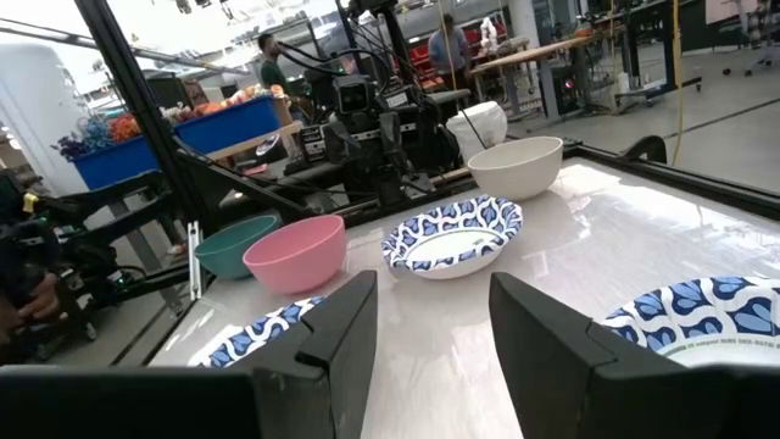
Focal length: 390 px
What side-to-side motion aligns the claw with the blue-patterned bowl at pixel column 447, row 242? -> 6.3 cm to the right
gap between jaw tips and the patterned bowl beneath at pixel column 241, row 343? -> 33.3 cm
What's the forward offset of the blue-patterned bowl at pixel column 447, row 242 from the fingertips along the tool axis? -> 39.1 cm
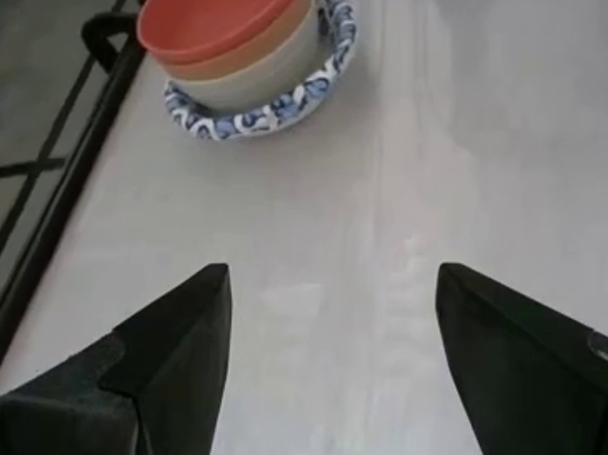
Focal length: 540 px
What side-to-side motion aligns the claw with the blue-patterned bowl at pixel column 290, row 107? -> 0.6 cm to the left
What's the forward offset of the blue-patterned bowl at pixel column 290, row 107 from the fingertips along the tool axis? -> 38.0 cm
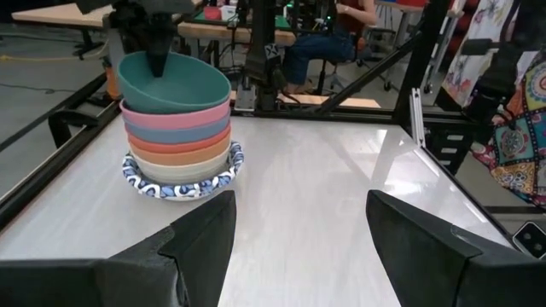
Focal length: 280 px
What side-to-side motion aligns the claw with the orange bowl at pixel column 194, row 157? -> 12.9 cm to the left
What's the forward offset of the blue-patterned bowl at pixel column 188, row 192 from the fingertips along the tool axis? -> 27.3 cm
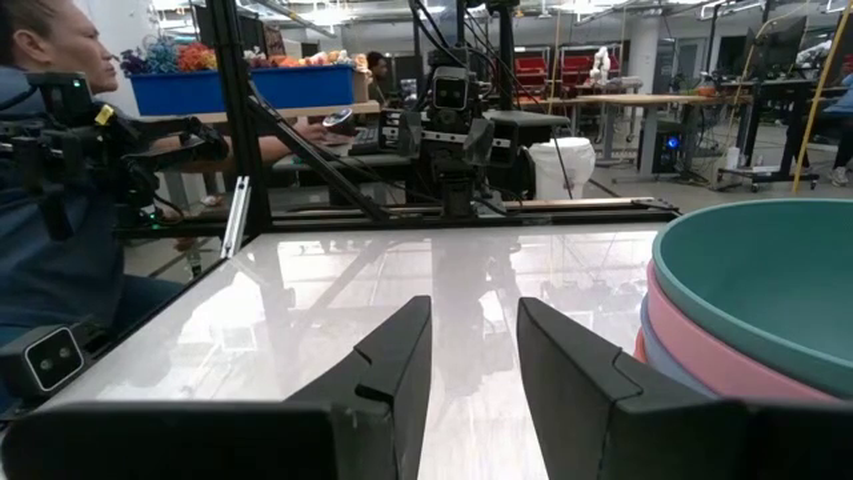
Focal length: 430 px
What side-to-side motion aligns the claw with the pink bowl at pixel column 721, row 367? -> 9.6 cm to the right
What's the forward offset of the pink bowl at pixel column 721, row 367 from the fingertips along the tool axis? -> 3.3 cm
